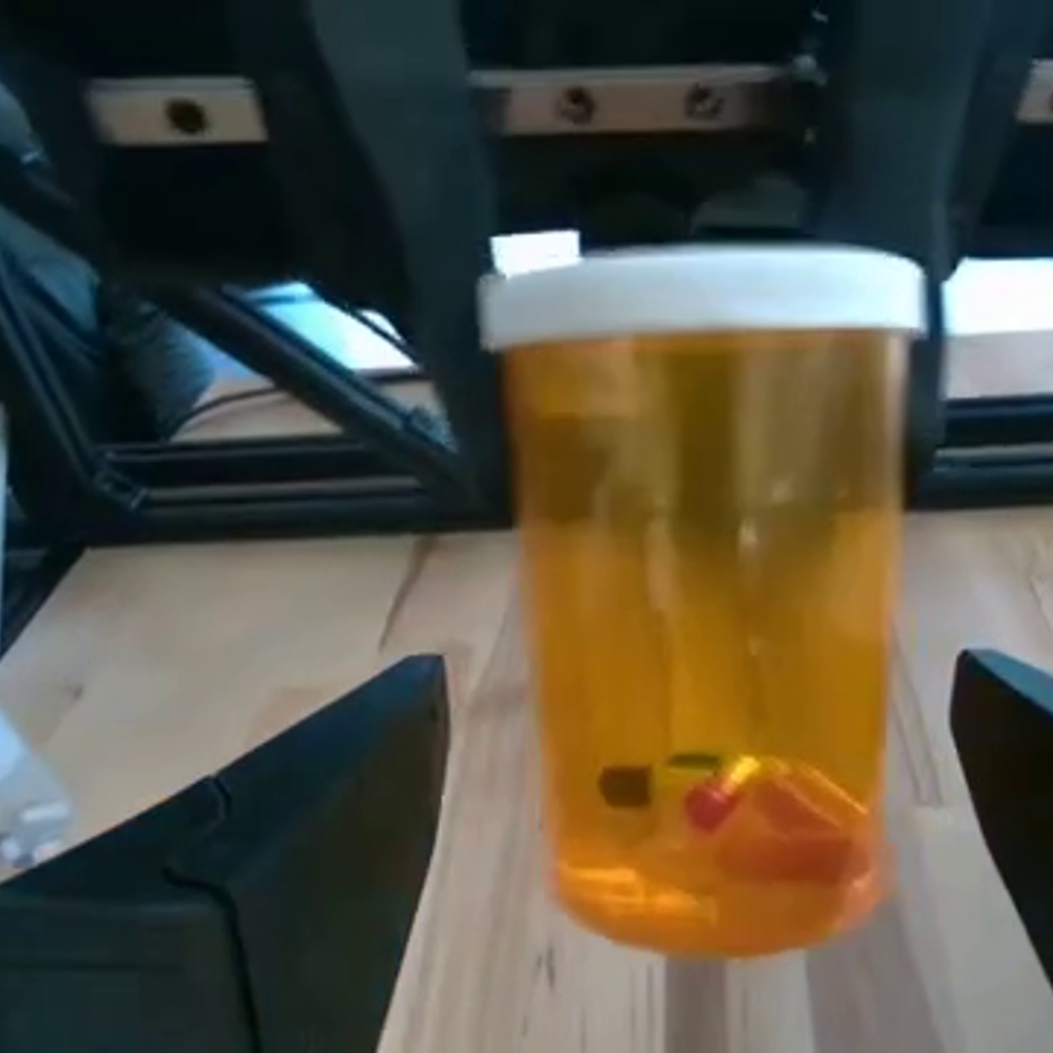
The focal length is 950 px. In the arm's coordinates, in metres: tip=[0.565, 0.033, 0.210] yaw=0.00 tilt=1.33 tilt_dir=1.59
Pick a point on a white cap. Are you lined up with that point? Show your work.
White cap: pixel (700, 288)
Spot straight below the gripper: (715, 686)
Offset right in the image ≈ 0.000 m
Offset up in the image ≈ 0.001 m
Image right, in the arm's axes = (cos(yaw), sin(yaw)) = (cos(0.00), sin(0.00)) = (1.000, 0.000)
Image up, in the arm's axes = (-sin(yaw), cos(yaw)) = (0.000, 1.000)
Move = offset right · image right + offset up · image up = 0.000 · (1.000, 0.000) + 0.001 · (0.000, 1.000) = (0.000, 0.001) m
Target = tip + move = (0.565, 0.033) + (0.000, 0.001) = (0.565, 0.034) m
Length of the move = √(0.000² + 0.001²) = 0.001 m
Lined up (within 0.02 m)? 0.001 < 0.02, so yes
